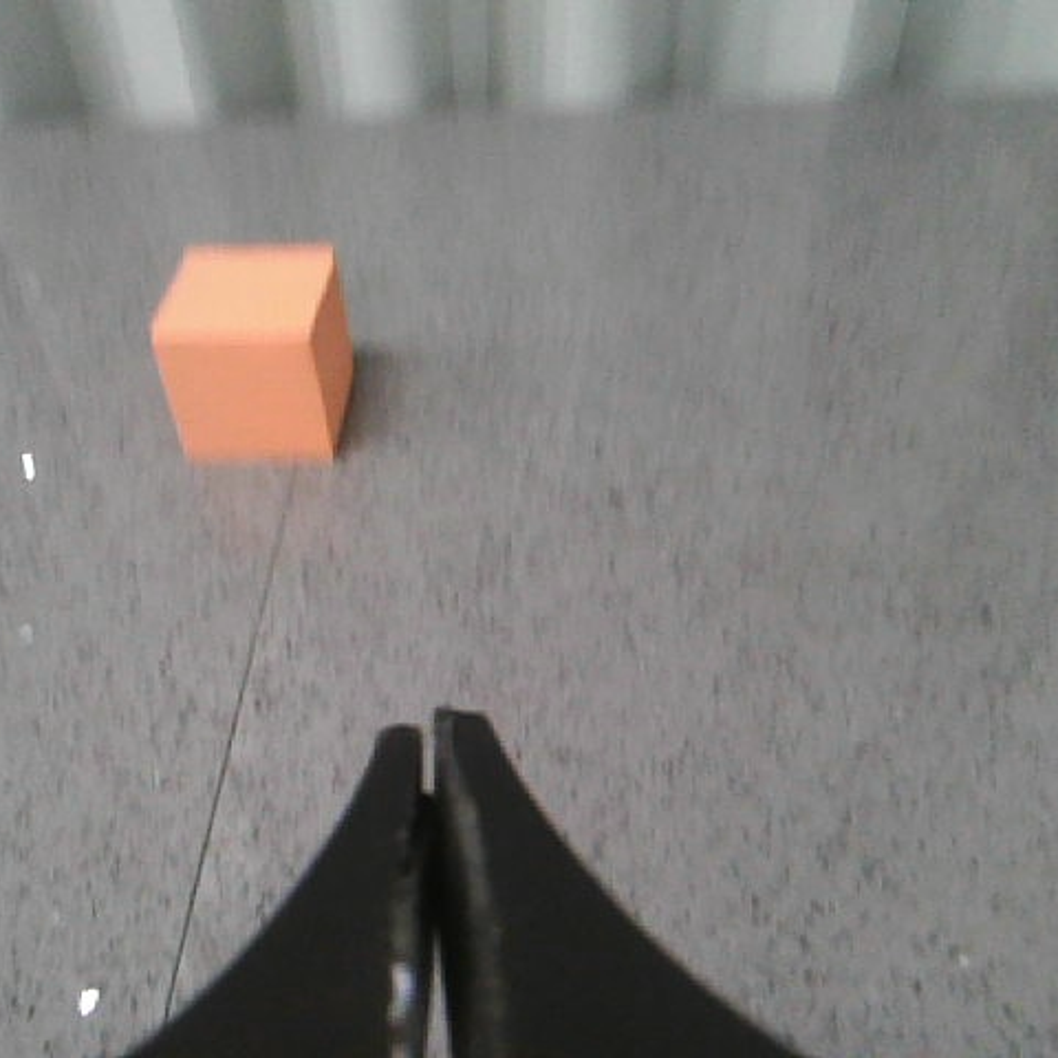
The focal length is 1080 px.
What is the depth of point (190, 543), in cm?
40.1
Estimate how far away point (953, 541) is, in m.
0.378
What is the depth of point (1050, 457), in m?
0.406
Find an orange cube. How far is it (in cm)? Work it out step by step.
Position in the image: (254, 353)
Edges: (252, 245), (252, 459)
Apparent size = 459 − 245 = 214 px
True size ≈ 8.6 cm
Distance = focal length × true size ÷ apparent size = 1080 × 8.6 ÷ 214 = 43.4 cm
